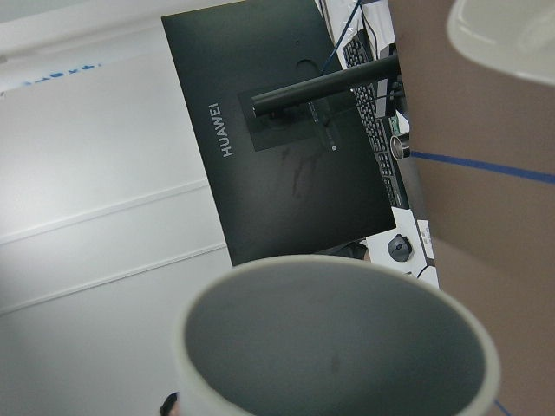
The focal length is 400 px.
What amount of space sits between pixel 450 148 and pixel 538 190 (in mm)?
157

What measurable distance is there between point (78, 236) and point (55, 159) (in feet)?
1.563

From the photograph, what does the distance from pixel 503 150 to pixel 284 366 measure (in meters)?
0.417

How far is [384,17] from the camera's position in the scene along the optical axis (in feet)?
2.732

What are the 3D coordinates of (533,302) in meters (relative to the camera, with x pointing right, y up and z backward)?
(0.310, -0.116, -0.485)

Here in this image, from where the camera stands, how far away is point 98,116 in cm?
236.6

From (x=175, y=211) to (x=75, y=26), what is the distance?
1.135m

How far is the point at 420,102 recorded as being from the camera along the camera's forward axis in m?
0.605

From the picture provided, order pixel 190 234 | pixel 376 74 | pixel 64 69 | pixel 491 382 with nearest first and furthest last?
pixel 491 382 < pixel 376 74 < pixel 64 69 < pixel 190 234

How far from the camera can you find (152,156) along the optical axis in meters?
2.453

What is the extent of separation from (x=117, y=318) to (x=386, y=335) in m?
2.755

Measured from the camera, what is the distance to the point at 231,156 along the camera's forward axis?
739 mm

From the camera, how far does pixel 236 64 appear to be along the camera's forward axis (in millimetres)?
777

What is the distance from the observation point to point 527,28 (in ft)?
0.468

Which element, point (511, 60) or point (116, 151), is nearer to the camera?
point (511, 60)

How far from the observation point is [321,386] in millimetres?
156

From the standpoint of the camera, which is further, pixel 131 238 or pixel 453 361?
pixel 131 238

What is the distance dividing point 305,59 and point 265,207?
1.020ft

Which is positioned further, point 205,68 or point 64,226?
point 64,226

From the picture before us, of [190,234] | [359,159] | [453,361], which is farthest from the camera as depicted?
[190,234]

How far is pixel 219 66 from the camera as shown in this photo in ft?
2.538

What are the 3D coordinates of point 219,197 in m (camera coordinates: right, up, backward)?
(-0.106, 0.017, -0.726)

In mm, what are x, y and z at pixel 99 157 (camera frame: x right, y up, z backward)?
(-1076, 297, -2406)
